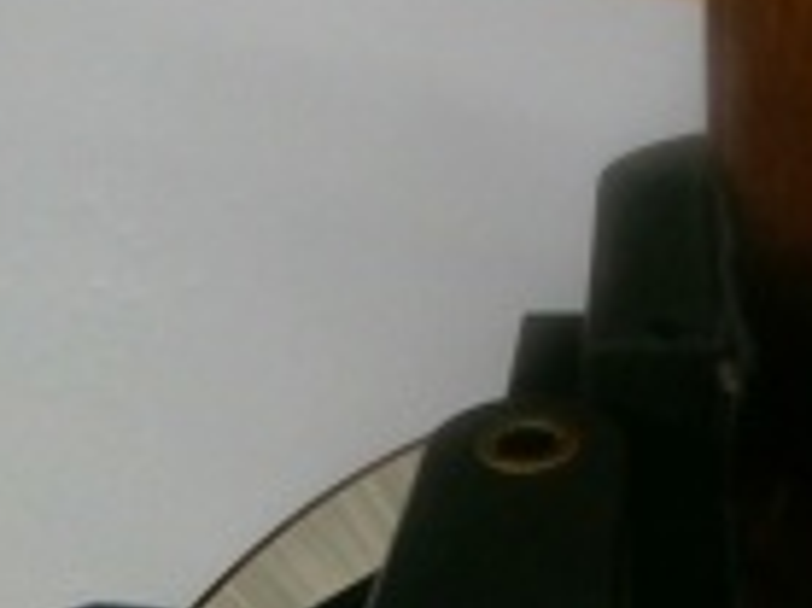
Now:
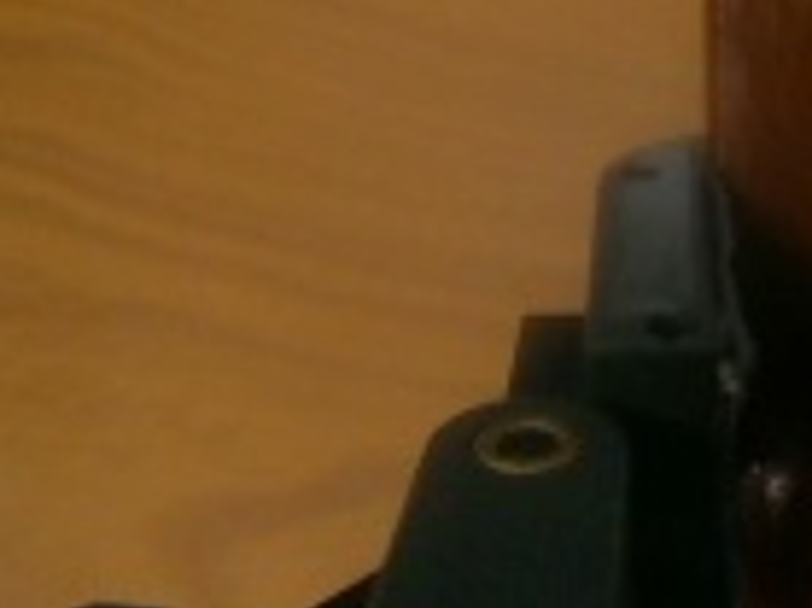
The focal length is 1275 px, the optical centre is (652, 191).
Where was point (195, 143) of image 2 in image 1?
out of view
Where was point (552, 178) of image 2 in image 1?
out of view
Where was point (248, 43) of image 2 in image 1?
out of view
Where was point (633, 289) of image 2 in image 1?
on the gripper
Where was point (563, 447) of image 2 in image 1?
on the gripper
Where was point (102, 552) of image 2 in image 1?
out of view
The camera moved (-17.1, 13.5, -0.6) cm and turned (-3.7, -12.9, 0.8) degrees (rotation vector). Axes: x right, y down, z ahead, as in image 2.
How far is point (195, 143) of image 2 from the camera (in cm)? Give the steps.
Same point in image 1: out of view, so can't triangulate
Depth by eye: about 25.3 cm
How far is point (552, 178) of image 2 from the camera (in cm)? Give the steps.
Same point in image 1: out of view, so can't triangulate
Depth by eye: about 23.2 cm
